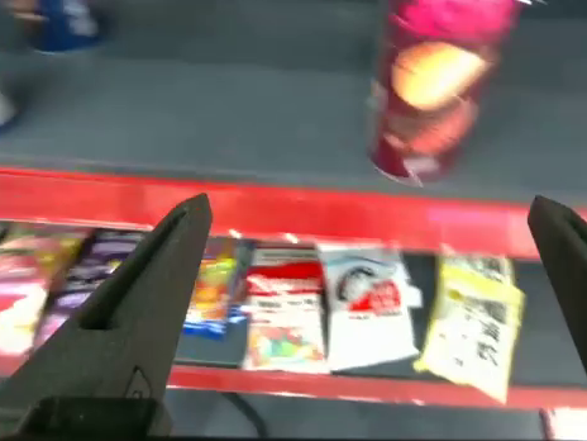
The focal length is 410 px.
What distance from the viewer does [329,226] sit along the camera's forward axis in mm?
302

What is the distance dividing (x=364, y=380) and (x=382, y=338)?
2.63 inches

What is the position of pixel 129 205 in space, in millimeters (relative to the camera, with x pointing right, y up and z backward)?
(-117, 10, -316)

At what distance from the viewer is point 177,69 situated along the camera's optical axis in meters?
0.399

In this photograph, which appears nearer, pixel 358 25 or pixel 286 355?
pixel 358 25

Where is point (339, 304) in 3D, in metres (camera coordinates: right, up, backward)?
(0.073, -0.132, -0.649)

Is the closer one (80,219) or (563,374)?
(80,219)

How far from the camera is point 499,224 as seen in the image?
28.6cm

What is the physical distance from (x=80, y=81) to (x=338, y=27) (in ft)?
0.843

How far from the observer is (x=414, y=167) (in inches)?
11.02

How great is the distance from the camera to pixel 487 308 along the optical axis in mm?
650

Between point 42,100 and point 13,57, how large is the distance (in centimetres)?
8.8

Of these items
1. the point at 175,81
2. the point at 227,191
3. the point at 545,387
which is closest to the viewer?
the point at 227,191

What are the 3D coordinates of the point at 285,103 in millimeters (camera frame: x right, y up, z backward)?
(-6, 100, -360)

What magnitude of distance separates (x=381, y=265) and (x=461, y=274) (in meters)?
0.146

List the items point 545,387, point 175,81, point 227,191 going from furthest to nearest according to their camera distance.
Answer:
point 545,387, point 175,81, point 227,191

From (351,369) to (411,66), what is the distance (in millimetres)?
501

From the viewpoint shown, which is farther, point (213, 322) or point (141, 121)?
point (213, 322)

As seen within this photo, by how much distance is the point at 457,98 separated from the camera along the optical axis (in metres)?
0.236

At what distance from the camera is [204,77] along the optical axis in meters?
0.388

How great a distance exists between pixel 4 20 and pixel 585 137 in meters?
0.574

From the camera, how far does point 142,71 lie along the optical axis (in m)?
0.398

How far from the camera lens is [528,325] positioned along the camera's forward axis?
65.5 cm
